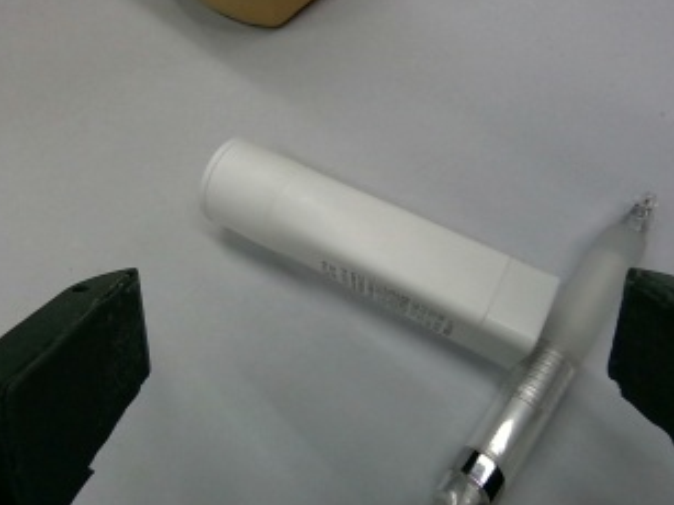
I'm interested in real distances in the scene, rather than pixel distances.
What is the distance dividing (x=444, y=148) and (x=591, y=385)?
2.99 inches

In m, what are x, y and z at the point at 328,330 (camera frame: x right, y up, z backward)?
(-0.002, -0.020, -0.122)

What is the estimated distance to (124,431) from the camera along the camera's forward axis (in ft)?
0.374

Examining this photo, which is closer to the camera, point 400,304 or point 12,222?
point 400,304

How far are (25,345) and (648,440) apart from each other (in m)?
0.122

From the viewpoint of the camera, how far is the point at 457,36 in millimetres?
166

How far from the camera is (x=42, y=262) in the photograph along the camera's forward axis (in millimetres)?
137

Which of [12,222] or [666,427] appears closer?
[666,427]

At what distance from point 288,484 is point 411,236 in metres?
0.062

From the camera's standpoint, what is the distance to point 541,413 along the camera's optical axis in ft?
0.333

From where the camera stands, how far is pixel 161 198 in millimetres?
144

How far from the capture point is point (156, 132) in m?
0.157

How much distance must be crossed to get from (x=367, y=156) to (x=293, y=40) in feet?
0.196

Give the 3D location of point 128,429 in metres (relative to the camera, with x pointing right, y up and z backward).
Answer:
(-0.050, -0.043, -0.114)

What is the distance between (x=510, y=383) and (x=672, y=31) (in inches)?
5.44

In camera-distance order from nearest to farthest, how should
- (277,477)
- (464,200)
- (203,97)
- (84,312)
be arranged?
(84,312) < (277,477) < (464,200) < (203,97)

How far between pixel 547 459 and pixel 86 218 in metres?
0.140

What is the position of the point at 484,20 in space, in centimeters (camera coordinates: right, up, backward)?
(5.2, 8.2, -16.9)

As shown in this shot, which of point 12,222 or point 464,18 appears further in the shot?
point 464,18

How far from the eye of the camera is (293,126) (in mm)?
153

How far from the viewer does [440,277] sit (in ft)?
0.344

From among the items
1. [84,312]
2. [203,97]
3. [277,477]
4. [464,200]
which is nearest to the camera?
[84,312]

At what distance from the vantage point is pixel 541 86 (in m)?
0.153
